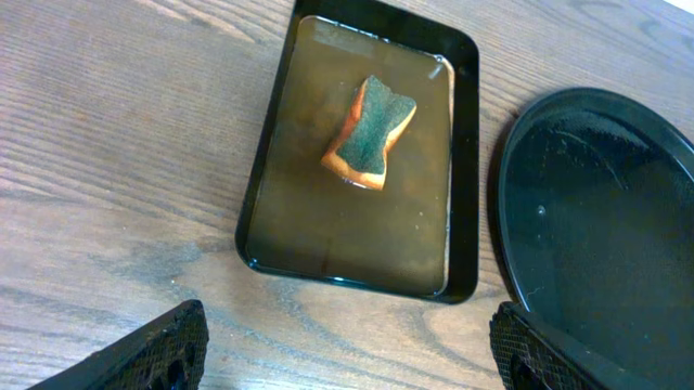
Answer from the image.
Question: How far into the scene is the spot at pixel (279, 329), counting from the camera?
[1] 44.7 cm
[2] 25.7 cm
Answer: 2

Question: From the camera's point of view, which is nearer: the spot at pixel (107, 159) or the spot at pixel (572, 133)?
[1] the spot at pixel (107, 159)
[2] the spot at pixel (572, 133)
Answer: 1

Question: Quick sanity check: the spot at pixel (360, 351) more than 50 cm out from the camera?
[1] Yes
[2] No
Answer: 2

